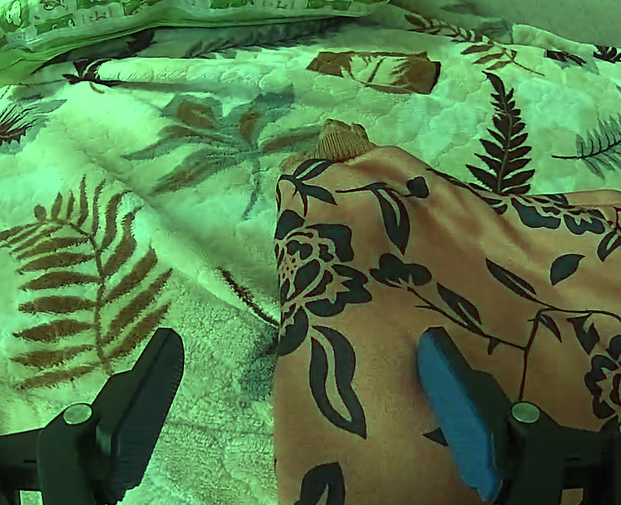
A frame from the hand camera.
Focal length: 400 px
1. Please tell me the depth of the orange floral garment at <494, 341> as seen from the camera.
13.2 centimetres.
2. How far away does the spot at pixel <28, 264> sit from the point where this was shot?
21.0 centimetres.
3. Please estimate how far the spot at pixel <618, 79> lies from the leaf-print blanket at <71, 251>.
63.4 centimetres.
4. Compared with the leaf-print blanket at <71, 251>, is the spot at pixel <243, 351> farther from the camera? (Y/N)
N.
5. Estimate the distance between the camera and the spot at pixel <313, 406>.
11.8 centimetres.
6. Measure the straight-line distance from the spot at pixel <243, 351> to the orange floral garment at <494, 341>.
11.3 centimetres.
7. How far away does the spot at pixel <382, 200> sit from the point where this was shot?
17.7 centimetres.
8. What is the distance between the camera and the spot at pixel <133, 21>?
32.9 centimetres.
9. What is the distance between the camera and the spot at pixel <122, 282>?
20.7 centimetres.
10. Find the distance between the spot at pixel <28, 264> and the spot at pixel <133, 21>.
27.2 centimetres.
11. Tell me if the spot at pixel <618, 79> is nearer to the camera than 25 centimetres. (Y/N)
N.
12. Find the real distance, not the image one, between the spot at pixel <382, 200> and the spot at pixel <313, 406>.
9.8 centimetres.
